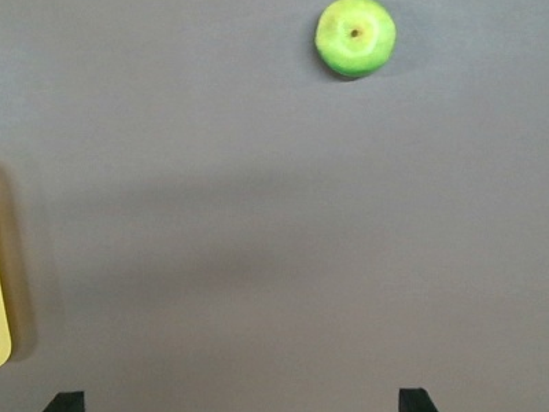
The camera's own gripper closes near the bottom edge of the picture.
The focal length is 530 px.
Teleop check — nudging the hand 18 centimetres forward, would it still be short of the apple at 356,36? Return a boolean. true
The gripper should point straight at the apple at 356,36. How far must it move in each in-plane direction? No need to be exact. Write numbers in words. right by nine centimetres; up by eighteen centimetres
